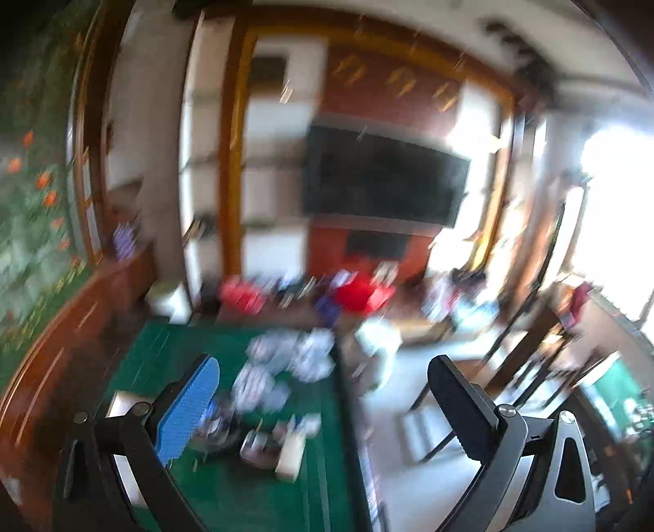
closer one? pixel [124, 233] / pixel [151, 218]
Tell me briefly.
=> Pixel [124, 233] is closest.
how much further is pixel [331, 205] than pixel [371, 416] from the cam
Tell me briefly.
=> I'd say 0.27 m.
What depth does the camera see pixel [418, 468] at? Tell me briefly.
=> 1.03 m, roughly.
